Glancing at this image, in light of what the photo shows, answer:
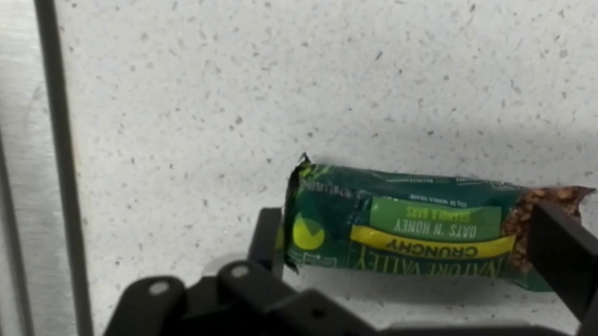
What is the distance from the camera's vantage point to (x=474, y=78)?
18.4cm

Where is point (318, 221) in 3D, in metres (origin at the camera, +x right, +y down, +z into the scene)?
(0.008, 0.021, 0.181)

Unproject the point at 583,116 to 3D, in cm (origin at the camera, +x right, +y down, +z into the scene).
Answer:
(11.8, -2.1, 18.5)

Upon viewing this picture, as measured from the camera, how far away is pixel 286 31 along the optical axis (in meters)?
0.185

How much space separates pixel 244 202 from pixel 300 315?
0.122 meters

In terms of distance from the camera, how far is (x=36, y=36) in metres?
0.190

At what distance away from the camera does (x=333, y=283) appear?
0.710ft

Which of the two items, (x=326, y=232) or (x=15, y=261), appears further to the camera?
(x=15, y=261)

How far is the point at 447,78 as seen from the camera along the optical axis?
0.607ft

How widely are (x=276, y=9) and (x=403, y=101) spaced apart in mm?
63

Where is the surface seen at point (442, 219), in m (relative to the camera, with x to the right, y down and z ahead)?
(0.056, 0.020, 0.176)

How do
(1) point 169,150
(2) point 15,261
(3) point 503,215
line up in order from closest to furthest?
(3) point 503,215 → (1) point 169,150 → (2) point 15,261

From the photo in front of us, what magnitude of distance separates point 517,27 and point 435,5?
0.034m

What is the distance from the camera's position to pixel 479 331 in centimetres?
9.0

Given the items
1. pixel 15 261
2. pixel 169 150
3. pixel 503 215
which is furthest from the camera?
pixel 15 261

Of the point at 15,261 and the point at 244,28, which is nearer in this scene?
the point at 244,28

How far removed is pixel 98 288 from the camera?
22.7cm

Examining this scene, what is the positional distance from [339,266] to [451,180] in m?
0.060

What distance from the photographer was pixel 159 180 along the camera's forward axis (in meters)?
0.208

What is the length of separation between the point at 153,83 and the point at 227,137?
0.038 meters

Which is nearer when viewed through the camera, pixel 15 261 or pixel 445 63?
pixel 445 63

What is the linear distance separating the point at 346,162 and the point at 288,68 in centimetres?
4.7

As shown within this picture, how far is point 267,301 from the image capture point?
0.099m
